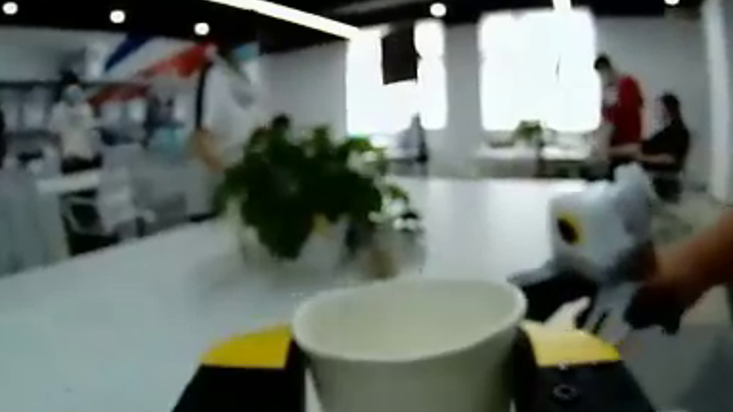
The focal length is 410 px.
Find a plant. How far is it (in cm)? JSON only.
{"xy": [291, 184], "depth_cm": 70.6}
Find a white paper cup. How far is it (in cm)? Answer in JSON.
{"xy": [444, 403], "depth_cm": 8.2}
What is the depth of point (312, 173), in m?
0.742
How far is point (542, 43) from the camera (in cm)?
498.0
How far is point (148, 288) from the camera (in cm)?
68.2
